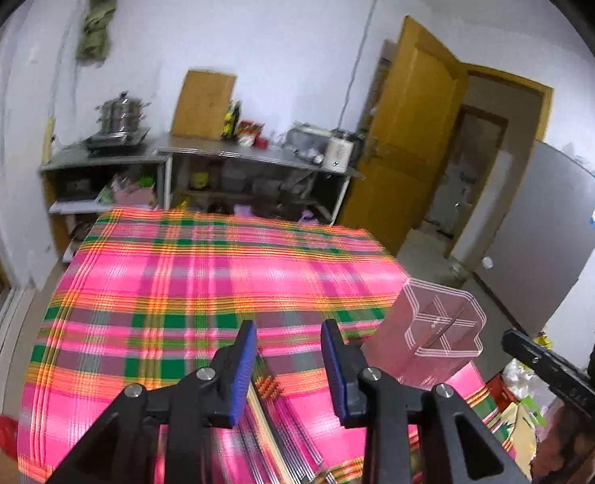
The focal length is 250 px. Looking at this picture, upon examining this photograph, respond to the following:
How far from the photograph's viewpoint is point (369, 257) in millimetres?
622

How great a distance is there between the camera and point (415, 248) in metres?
2.651

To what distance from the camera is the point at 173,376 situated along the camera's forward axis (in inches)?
9.28

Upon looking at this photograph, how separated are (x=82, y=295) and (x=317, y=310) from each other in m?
0.395

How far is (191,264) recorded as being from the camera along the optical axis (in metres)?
0.413

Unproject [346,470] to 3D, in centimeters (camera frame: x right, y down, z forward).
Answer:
(6.1, 25.5, 18.6)

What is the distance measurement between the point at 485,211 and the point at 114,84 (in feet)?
11.609

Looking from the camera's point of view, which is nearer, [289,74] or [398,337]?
[398,337]

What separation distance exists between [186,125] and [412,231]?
295.6cm

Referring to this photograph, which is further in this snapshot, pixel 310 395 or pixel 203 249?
pixel 203 249

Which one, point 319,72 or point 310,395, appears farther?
point 319,72

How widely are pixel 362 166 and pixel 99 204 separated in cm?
155.8

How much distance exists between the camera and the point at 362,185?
5.191ft

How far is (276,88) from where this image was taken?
1.376 meters

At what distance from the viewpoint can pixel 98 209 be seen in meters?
0.947

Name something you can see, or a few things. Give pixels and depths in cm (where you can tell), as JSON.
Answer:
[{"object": "container", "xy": [437, 332], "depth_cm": 28.3}, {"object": "yellow door", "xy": [407, 139], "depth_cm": 150.4}, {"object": "grey fridge", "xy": [552, 228]}, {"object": "metal shelf", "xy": [251, 156], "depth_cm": 117.3}]

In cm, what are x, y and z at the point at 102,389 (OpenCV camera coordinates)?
(-22.6, 16.6, 17.9)

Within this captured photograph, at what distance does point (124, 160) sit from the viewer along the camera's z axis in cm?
86.7
